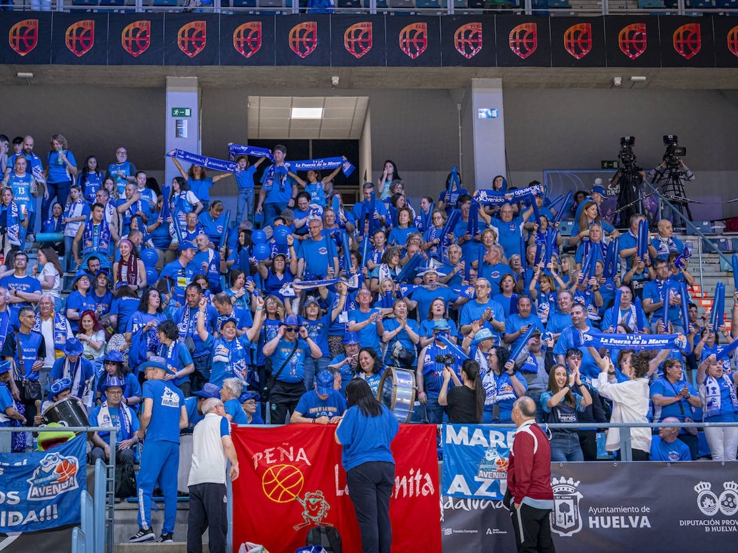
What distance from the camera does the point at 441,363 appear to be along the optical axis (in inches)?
436

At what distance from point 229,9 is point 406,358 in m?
10.3

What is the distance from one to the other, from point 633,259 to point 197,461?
836 centimetres

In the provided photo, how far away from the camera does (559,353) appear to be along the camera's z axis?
12056 mm

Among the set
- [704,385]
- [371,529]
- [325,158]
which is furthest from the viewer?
[325,158]

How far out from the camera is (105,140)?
21605 millimetres

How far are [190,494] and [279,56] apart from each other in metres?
11.6

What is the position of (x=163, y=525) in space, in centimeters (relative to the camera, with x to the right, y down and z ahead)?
(-201, 244, 921)

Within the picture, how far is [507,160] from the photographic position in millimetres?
22487

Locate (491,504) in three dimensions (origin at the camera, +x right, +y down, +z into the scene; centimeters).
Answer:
(122, 228, 941)

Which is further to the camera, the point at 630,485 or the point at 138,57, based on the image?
the point at 138,57

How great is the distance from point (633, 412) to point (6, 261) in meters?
9.03

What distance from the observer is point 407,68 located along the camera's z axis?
61.6 feet

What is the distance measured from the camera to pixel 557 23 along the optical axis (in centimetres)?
1900

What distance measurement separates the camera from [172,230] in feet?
50.4

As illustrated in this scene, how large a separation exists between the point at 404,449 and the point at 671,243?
25.2 ft

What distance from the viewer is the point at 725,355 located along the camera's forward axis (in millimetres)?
11956

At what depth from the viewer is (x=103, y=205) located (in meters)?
15.3

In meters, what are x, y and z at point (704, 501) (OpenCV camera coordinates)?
(3.47, 2.33, 9.74)

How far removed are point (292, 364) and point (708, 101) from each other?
15461 mm

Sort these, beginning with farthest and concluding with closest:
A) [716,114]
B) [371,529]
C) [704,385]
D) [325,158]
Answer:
[716,114], [325,158], [704,385], [371,529]

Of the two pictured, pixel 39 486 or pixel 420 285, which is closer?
pixel 39 486
